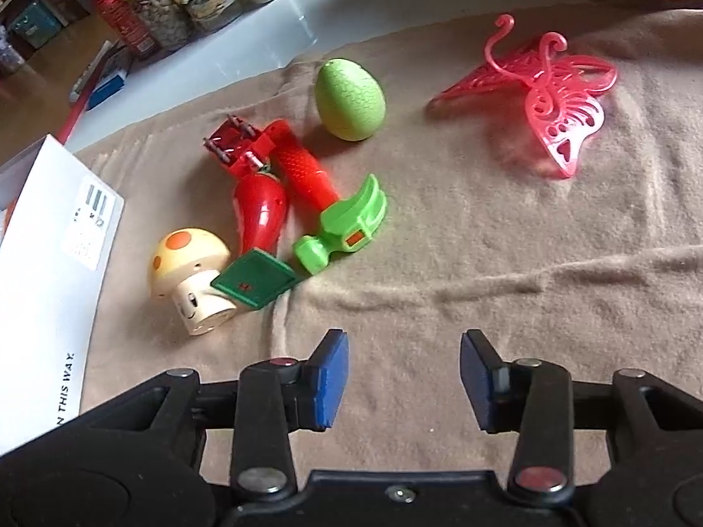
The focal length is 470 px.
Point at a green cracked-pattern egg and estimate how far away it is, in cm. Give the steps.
Position in the image: (348, 97)
Edge pixels: (318, 109), (381, 88)
Apparent size = √((381 − 318)² + (109 − 88)²) = 66 px
True size ≈ 4.8 cm
Depth = focal length × true size ÷ apparent size = 470 × 4.8 ÷ 66 = 34.2 cm
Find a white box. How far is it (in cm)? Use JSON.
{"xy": [14, 305], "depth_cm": 28.2}
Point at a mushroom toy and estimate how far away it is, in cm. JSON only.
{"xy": [190, 256], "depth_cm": 28.6}
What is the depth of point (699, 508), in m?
0.044
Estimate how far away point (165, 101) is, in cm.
52.4
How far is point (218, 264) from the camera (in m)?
0.307
